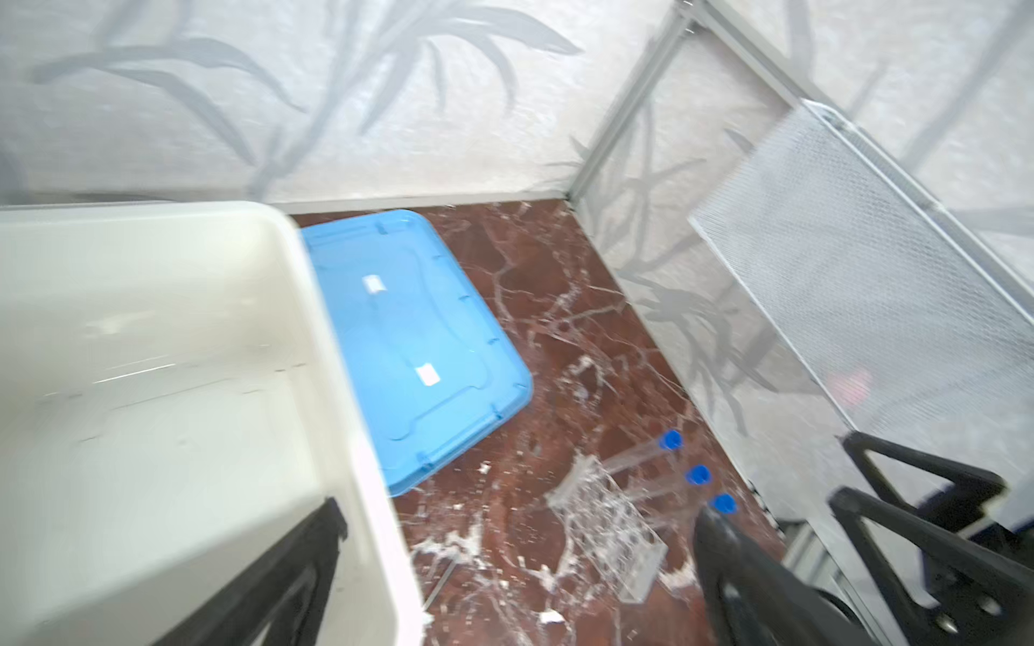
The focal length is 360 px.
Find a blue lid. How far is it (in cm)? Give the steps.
Pixel: (439, 375)
Edges: (384, 212), (465, 449)
Size in pixels = √((465 - 384)² + (449 - 212)²) = 250 px
True size ≈ 34.4 cm
Depth = focal length · true size / size in pixels = 360 · 34.4 / 250 = 49.5 cm
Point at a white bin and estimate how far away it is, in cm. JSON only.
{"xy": [184, 429], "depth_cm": 33.3}
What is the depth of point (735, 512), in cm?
55.7
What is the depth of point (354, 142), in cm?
50.7
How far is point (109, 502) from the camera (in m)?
0.294
